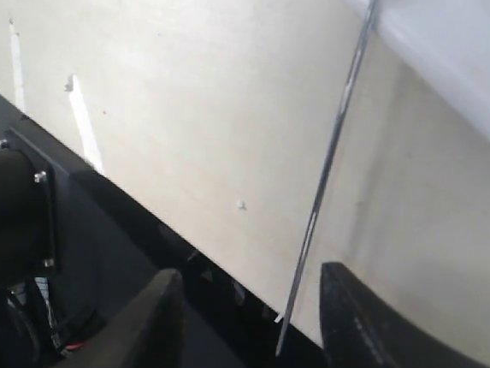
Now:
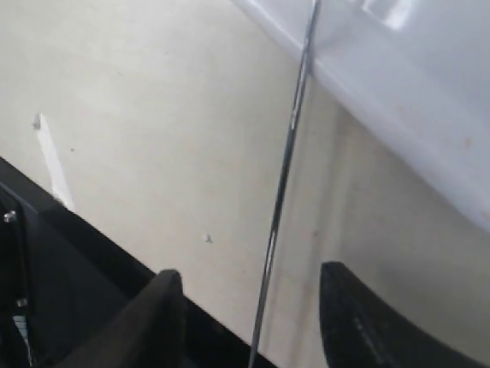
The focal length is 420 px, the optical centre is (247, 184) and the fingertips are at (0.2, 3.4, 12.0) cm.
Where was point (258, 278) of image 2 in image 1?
[296, 249]
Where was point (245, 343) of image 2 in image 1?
[277, 313]
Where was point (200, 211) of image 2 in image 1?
[236, 177]
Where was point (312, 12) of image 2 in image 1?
out of view
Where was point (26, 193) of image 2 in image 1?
[57, 155]
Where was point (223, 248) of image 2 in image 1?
[258, 216]
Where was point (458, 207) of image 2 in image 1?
out of view
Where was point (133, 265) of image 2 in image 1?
[162, 230]
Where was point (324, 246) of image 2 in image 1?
[370, 217]
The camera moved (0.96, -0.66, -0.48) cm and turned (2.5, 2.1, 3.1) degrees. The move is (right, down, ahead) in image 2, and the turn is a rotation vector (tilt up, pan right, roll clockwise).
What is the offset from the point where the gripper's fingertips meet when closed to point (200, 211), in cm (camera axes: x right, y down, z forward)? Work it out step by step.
Match in image 1: (236, 177)
Lens distortion: small
With the camera's turn undone = (236, 177) rotated by (-2.5, -2.1, -3.1) degrees = (221, 196)
Disparity in x = 221 - 200 = 21 px
Pixels from centre = 221 - 247 = -26 px
Depth = (focal length * move right - pixels from centre * move ahead) / disparity = (420 * 0.96 - (-26) * (-0.48)) / 21 = (403.2 - 12.48) / 21 = 390.72 / 21 = 18.6 cm
Right of the camera = (x - centre x) * depth / focal length = (200 - 247) * 18.6 / 420 = -2.1 cm
Down from the camera = (y - centre y) * depth / focal length = (211 - 184) * 18.6 / 420 = 1.2 cm
From the fingertips = (right, down, depth) - fingertips = (-2.1, 1.2, 18.6) - (0.2, 3.4, 12.0) = (-2.3, -2.2, 6.6) cm
Between the fingers? no
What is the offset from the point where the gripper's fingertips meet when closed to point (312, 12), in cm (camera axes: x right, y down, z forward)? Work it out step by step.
Match in image 1: out of view, so can't triangulate
Depth by eye ~ 12.5 cm
Right of the camera = (x - centre x) * depth / focal length = (312 - 247) * 12.5 / 420 = 1.9 cm
Down from the camera = (y - centre y) * depth / focal length = (12 - 184) * 12.5 / 420 = -5.1 cm
From the fingertips = (right, down, depth) - fingertips = (1.9, -5.1, 12.5) - (0.2, 3.4, 12.0) = (1.7, -8.5, 0.5) cm
Between the fingers? no
